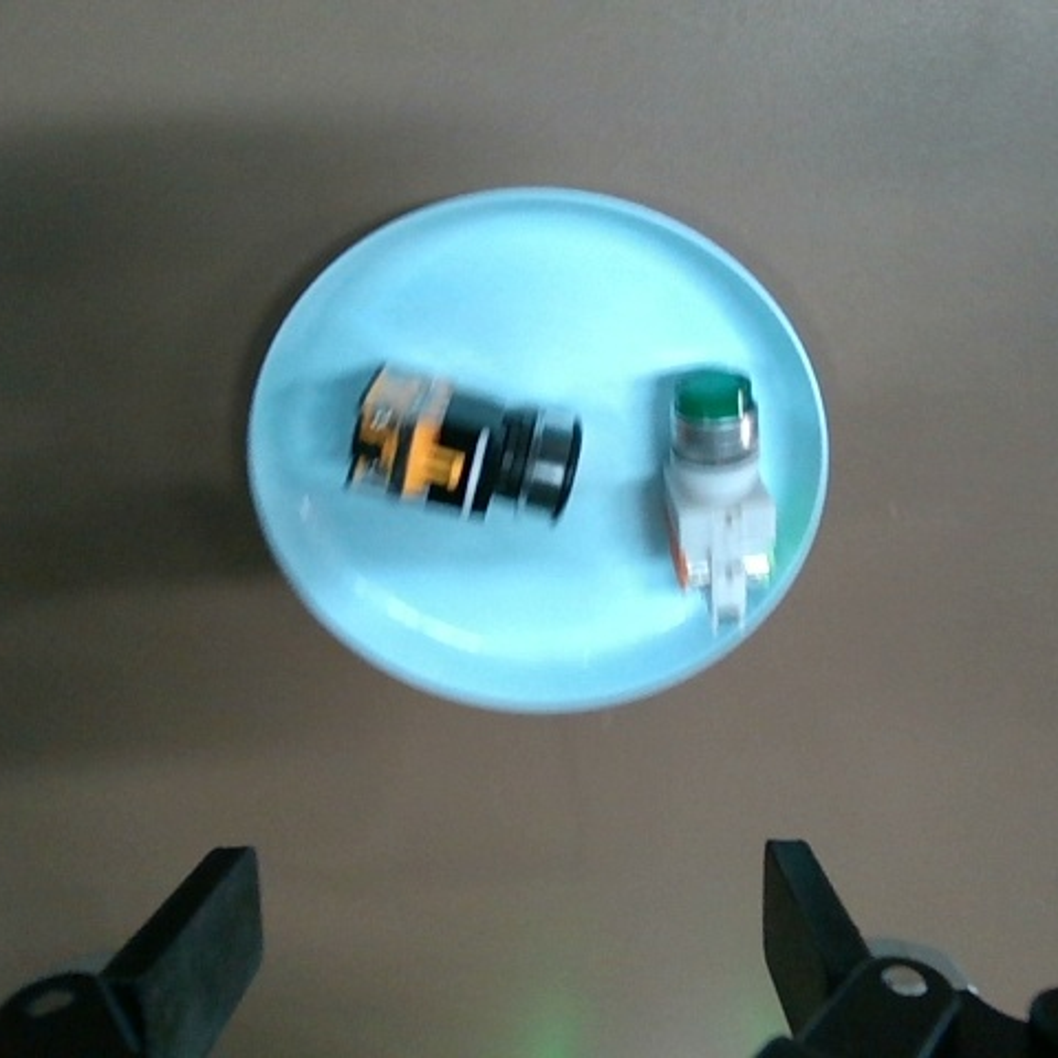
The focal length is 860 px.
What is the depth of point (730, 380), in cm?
25.8
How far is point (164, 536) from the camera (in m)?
0.304
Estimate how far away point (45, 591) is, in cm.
31.5
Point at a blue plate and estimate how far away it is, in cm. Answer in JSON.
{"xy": [532, 296], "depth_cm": 25.8}
